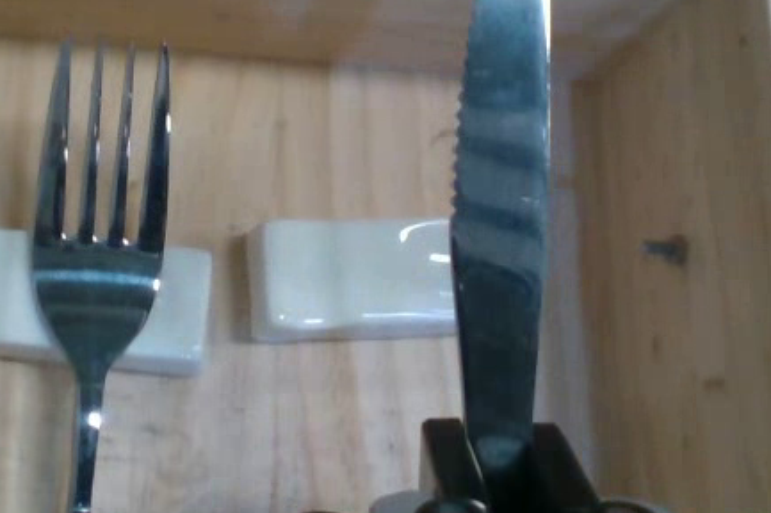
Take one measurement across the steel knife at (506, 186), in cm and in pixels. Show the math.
Actual span: about 1.4 cm
Opposite edges: (454, 184), (549, 189)
Span in pixels = sqrt((549 - 454)^2 + (189 - 184)^2) = 95 px
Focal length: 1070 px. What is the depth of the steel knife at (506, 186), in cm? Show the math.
Depth = focal length * actual span / span in pixels = 1070 * 1.4 / 95 = 15.8 cm
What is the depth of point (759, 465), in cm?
24.8
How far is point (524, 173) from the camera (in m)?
0.168
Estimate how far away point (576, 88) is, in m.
0.331
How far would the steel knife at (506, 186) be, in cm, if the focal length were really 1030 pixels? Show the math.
Depth = focal length * actual span / span in pixels = 1030 * 1.4 / 95 = 15.2 cm
